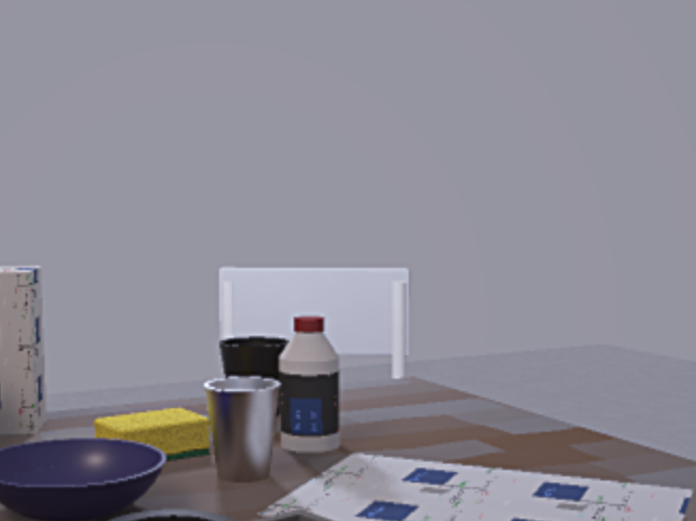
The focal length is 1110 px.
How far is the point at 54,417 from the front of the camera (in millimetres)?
1201

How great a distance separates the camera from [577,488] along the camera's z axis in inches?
37.45

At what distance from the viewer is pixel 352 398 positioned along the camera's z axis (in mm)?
1317

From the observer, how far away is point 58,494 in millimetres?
789

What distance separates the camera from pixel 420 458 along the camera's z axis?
3.424ft

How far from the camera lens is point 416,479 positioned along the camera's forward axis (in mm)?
970
